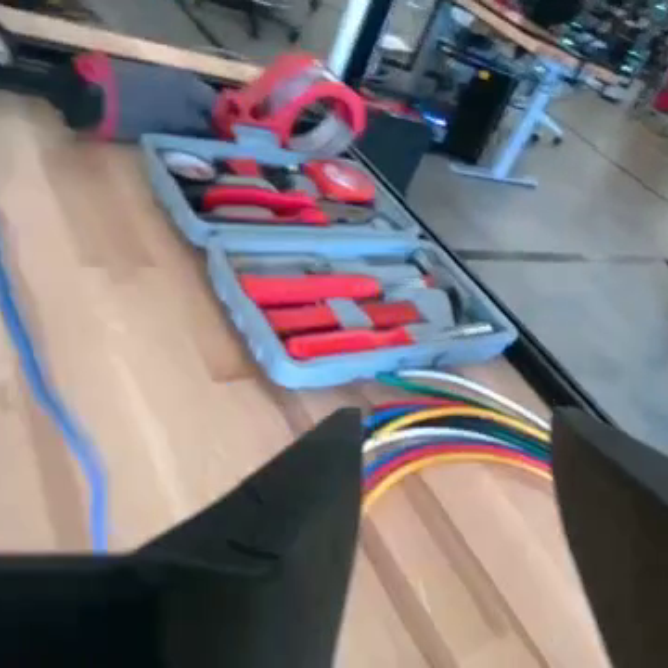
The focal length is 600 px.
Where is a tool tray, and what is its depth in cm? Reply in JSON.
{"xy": [232, 247], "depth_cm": 37.9}
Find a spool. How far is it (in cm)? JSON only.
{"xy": [295, 91], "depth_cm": 51.8}
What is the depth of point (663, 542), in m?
0.068
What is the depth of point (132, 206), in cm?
40.5
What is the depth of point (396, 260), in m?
0.470
